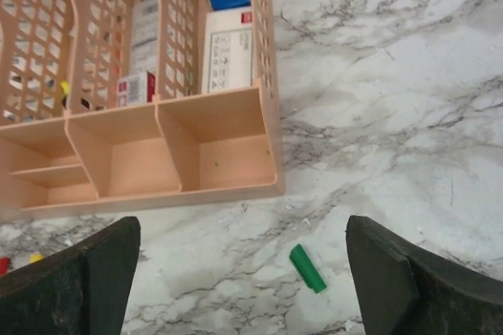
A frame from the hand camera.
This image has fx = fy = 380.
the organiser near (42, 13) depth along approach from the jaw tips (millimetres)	327
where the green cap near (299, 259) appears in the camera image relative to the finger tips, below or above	below
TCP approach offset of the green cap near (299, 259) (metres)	0.065
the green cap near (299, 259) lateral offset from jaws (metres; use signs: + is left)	-0.041
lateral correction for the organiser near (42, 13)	left
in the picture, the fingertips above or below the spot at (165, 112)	below
